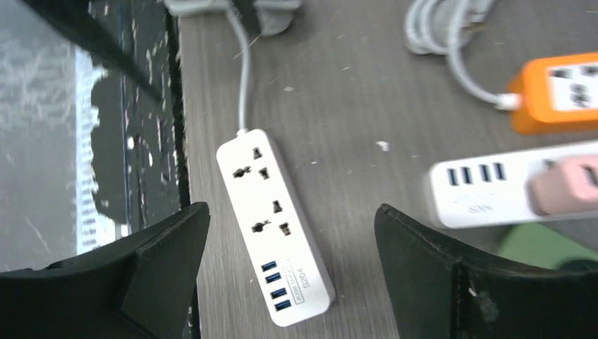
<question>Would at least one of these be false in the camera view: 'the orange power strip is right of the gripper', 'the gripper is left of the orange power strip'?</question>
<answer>No</answer>
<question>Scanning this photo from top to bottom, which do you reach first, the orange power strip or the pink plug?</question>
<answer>The orange power strip</answer>
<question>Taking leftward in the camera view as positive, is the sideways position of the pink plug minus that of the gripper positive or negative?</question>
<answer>Negative</answer>
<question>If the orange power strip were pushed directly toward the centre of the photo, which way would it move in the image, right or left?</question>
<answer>Left</answer>
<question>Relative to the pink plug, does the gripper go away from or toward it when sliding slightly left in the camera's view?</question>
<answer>Away from</answer>
